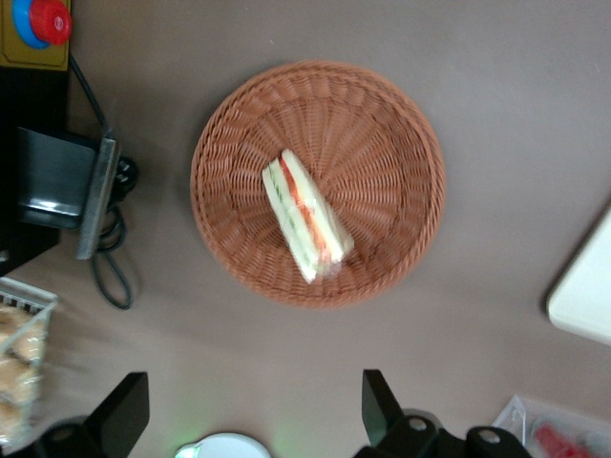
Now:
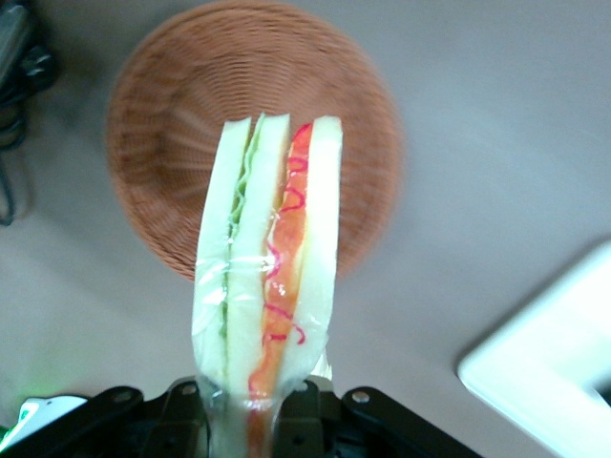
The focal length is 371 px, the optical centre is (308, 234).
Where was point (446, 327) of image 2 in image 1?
[521, 276]
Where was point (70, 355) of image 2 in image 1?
[203, 401]
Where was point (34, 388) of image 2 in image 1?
[183, 437]
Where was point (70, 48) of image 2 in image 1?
[141, 151]
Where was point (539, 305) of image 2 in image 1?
[602, 230]
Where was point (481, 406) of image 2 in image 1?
[578, 338]
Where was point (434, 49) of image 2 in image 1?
[434, 47]
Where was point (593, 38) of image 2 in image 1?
out of view
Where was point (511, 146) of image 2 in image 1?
[527, 102]
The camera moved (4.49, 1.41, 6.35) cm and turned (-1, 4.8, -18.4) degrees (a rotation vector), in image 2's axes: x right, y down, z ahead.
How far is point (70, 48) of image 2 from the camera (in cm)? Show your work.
In image 1: (141, 151)
Lens distortion: small
With the camera's turn undone = (141, 151) rotated by (1, -4.8, 18.4) degrees = (140, 85)
Parallax in x = 140 - 70 = 70 px
Pixels from centre = 140 - 308 = -168 px
Depth = (focal length * move right - pixels from centre * move ahead) / parallax = (371 * 4.49 - (-168) * 6.35) / 70 = (1665.79 - (-1066.8)) / 70 = 2732.59 / 70 = 39.0 cm
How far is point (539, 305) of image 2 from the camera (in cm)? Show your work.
In image 1: (602, 230)
Lens distortion: small
With the camera's turn undone = (602, 230) rotated by (1, -4.8, 18.4) degrees = (543, 307)
Parallax in x = 543 - 539 = 4 px, too small to triangulate
Depth ~ 45.2 cm
